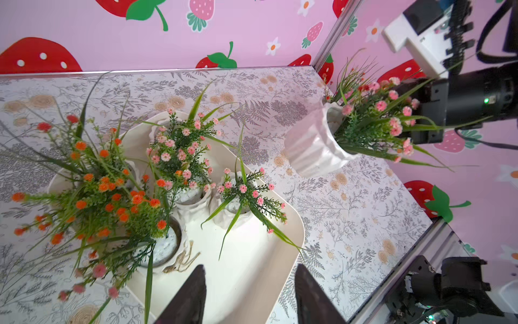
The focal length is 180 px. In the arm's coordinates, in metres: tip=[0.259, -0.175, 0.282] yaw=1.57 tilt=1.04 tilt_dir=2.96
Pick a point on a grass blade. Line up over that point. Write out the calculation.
Grass blade: pixel (234, 219)
Spot straight below the gripper: (207, 280)
Offset right in the image ≈ 0.019 m
Offset up in the image ≈ 0.069 m
Image right, in the arm's axes = (cos(yaw), sin(yaw)) = (cos(1.57), sin(1.57)) = (0.001, 1.000)
Image up, in the arm's axes = (-sin(yaw), cos(yaw)) = (-1.000, 0.001)
Move = offset right * image right + offset up * image up = 0.019 * (0.001, 1.000) + 0.069 * (-1.000, 0.001) = (-0.069, 0.019) m
Goal = tip + move = (0.259, -0.175) + (-0.069, 0.019) = (0.190, -0.156) m
Length of the move = sqrt((-0.069)^2 + 0.019^2) = 0.072 m
Lined up already (within 0.02 m)? 0.072 >= 0.02, so no
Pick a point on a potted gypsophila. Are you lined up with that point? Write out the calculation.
Potted gypsophila: pixel (101, 198)
Spot straight below the gripper: (207, 280)
Offset right in the image ≈ -0.143 m
Offset up in the image ≈ 0.076 m
Image right, in the arm's axes = (cos(yaw), sin(yaw)) = (cos(1.57), sin(1.57)) = (0.001, 1.000)
Image up, in the arm's axes = (-sin(yaw), cos(yaw)) = (-1.000, 0.001)
Move = offset right * image right + offset up * image up = -0.143 * (0.001, 1.000) + 0.076 * (-1.000, 0.001) = (-0.076, -0.143) m
Goal = tip + move = (0.259, -0.175) + (-0.076, -0.143) = (0.183, -0.318) m
Length of the move = sqrt((-0.076)^2 + (-0.143)^2) = 0.162 m
Lined up (within 0.02 m)? 0.162 >= 0.02, so no
